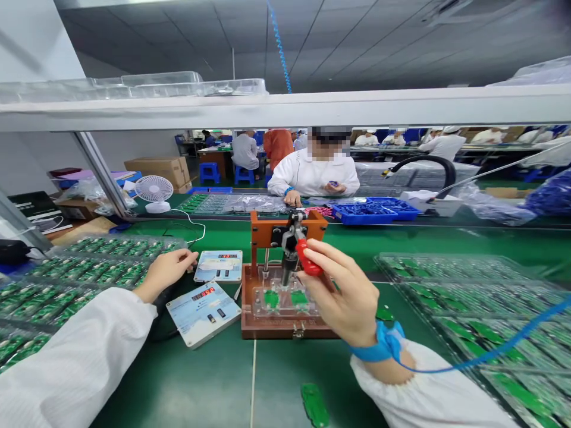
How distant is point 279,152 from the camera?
267.3 centimetres

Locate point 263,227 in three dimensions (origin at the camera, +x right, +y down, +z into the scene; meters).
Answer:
(-0.038, 0.030, 0.307)

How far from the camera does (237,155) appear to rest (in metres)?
3.237

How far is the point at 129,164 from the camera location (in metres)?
1.754

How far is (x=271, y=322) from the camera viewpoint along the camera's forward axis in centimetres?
32.6

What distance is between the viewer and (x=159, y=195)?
0.784 m

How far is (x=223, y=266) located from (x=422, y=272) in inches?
20.50

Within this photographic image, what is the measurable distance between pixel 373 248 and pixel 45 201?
1.440 meters

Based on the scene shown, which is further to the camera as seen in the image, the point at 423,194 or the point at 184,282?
the point at 423,194

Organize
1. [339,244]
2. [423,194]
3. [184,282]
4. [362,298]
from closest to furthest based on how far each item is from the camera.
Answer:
1. [362,298]
2. [184,282]
3. [339,244]
4. [423,194]

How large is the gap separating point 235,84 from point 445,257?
2.580ft

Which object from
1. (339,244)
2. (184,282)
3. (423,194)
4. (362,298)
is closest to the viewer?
(362,298)

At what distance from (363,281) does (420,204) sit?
3.085 feet

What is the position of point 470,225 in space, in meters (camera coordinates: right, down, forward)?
(0.904, 0.080, 1.170)

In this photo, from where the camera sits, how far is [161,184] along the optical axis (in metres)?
0.740

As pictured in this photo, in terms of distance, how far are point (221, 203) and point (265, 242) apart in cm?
70.1

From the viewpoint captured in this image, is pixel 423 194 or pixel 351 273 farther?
pixel 423 194

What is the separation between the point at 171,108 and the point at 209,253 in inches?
17.88

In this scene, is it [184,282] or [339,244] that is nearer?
[184,282]

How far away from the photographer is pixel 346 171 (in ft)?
3.996

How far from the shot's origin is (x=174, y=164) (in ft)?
6.179

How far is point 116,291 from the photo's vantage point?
245 mm

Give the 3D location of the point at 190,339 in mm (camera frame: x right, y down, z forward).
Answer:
(-165, 293, 298)
